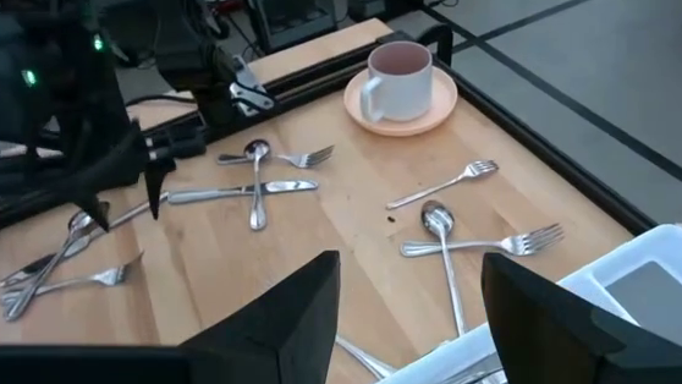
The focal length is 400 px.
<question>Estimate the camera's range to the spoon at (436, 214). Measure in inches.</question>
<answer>20.0 in</answer>
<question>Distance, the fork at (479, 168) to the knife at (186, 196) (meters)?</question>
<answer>0.417 m</answer>
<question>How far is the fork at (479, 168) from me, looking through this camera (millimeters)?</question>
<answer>556 mm</answer>
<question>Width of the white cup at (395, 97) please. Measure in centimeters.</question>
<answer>9.8 cm</answer>
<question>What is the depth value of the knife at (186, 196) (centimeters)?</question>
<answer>56.3 cm</answer>
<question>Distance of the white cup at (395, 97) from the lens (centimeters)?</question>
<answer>58.9 cm</answer>
